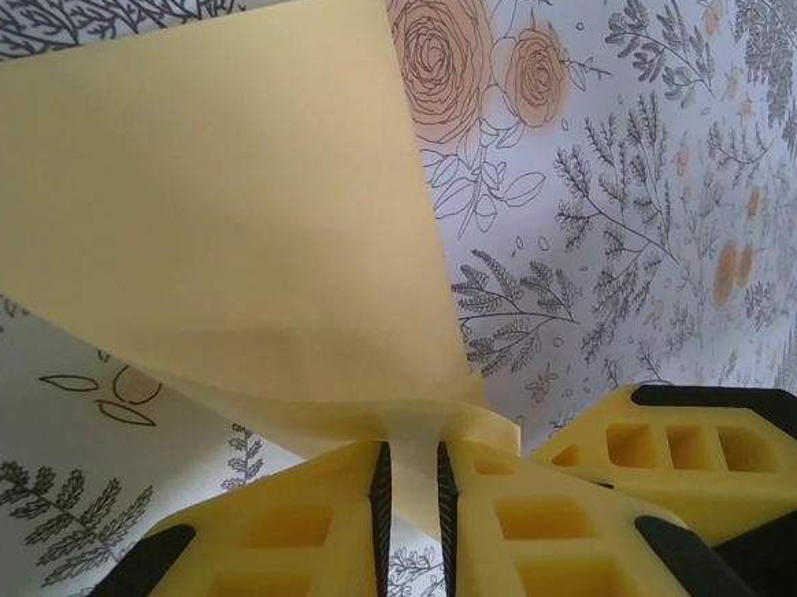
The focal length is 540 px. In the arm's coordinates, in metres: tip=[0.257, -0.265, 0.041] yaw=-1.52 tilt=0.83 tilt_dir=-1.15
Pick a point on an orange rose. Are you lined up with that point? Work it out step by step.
Orange rose: at (534, 77)
Spot straight below the gripper: (397, 455)
Gap right in the picture ≈ 0.075 m
Gap up in the picture ≈ 0.076 m
Picture right, in the arm's axes = (cos(yaw), sin(yaw)) = (cos(-1.52), sin(-1.52)) = (0.051, -0.999)
Picture up, in the arm's axes = (-sin(yaw), cos(yaw)) = (0.999, 0.051)
Move = gap right × picture right + gap up × picture up = 0.075 × (0.051, -0.999) + 0.076 × (0.999, 0.051) = (0.080, -0.071) m
New position = tip + move = (0.257, -0.265) + (0.080, -0.071) = (0.337, -0.336) m
Distance to move = √(0.080² + (-0.071)²) = 0.107 m
Lined up (within 0.02 m)? 0.107 ≥ 0.02, so no
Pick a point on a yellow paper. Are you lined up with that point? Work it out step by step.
Yellow paper: at (200, 196)
Spot straight below the gripper: (397, 455)
Gap right in the picture ≈ -0.024 m
Gap up in the picture ≈ 0.047 m
Picture right, in the arm's axes = (cos(yaw), sin(yaw)) = (cos(-1.52), sin(-1.52)) = (0.051, -0.999)
Picture up, in the arm's axes = (-sin(yaw), cos(yaw)) = (0.999, 0.051)
Move = gap right × picture right + gap up × picture up = -0.024 × (0.051, -0.999) + 0.047 × (0.999, 0.051) = (0.046, 0.026) m
New position = tip + move = (0.257, -0.265) + (0.046, 0.026) = (0.303, -0.239) m
Distance to move = √(0.046² + 0.026²) = 0.053 m
Lined up (within 0.02 m)? 0.053 ≥ 0.02, so no
